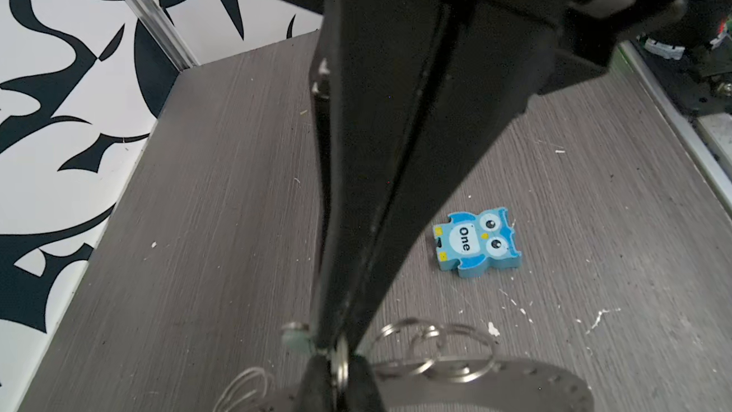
**Question:** What would you say the width of the blue owl-shaped block is (inches)? Digits only.
**Answer:** 2.7

**Question:** Camera-to-blue owl-shaped block range (inches)? Digits only.
**Answer:** 13.4

